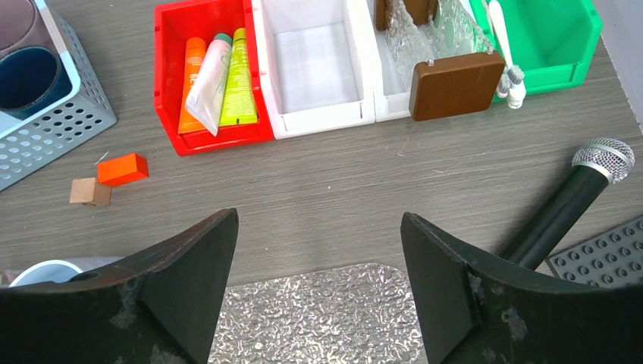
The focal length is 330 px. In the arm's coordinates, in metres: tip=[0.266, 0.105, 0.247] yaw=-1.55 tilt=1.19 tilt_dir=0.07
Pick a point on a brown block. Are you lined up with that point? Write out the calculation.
Brown block: at (90, 193)
Going straight down, the gripper lands at: (346, 260)
Error right in the image ≈ -0.305 m
Error up in the image ≈ 0.074 m
Image right, in the arm's axes = (cos(yaw), sin(yaw)) = (cos(-1.55), sin(-1.55)) = (0.021, -1.000)
Image up, in the arm's axes = (-sin(yaw), cos(yaw)) = (1.000, 0.021)
Move = error right × image right + error up × image up = -0.305 × (0.021, -1.000) + 0.074 × (1.000, 0.021) = (0.068, 0.307) m
Goal = tip + move = (0.266, 0.105) + (0.068, 0.307) = (0.334, 0.412) m
Length of the move = √(0.068² + 0.307²) = 0.314 m
Lined up (within 0.02 m)? 0.314 ≥ 0.02, so no
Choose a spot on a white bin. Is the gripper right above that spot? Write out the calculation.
White bin: at (315, 45)
Going straight down, the gripper lands at: (346, 260)
Error right in the image ≈ -0.037 m
Error up in the image ≈ 0.287 m
Image right, in the arm's axes = (cos(yaw), sin(yaw)) = (cos(-1.55), sin(-1.55)) = (0.021, -1.000)
Image up, in the arm's axes = (-sin(yaw), cos(yaw)) = (1.000, 0.021)
Move = error right × image right + error up × image up = -0.037 × (0.021, -1.000) + 0.287 × (1.000, 0.021) = (0.286, 0.043) m
Goal = tip + move = (0.266, 0.105) + (0.286, 0.043) = (0.552, 0.148) m
Length of the move = √(0.286² + 0.043²) = 0.289 m
Lined up (within 0.02 m)? 0.289 ≥ 0.02, so no
